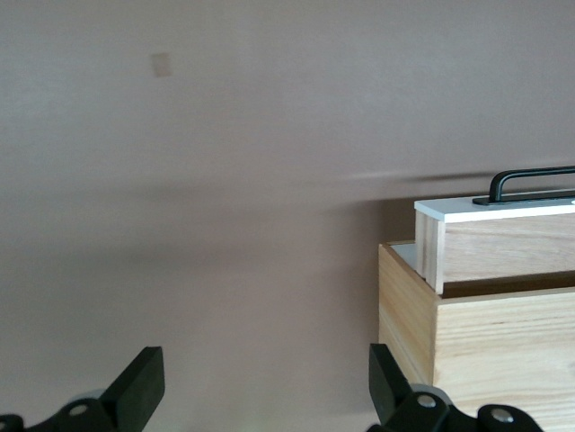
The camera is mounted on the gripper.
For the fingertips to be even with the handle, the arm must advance 22.0 centimetres.
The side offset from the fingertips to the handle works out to 23.4 centimetres to the right.
